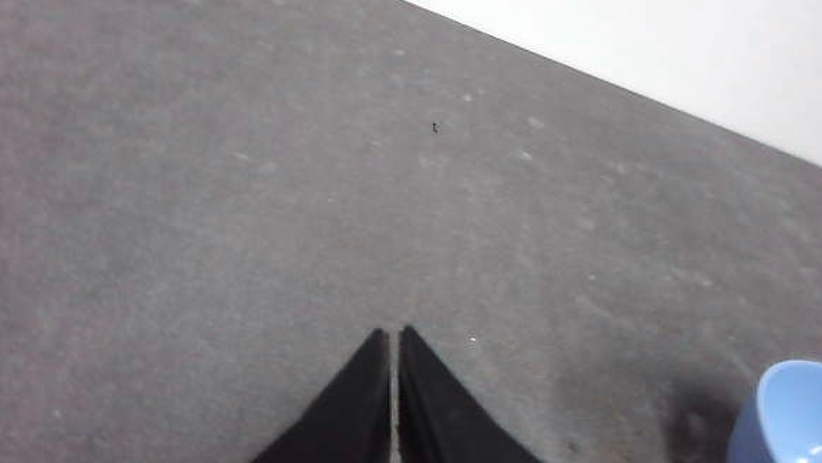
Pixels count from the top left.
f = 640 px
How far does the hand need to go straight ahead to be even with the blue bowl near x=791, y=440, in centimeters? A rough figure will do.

Approx. 13 centimeters.

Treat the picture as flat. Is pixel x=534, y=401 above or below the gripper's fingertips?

In the picture, pixel x=534, y=401 is below the gripper's fingertips.

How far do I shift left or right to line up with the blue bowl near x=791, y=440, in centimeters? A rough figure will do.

18 centimeters right to line up with the blue bowl near x=791, y=440.

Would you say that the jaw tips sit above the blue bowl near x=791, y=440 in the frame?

Yes.

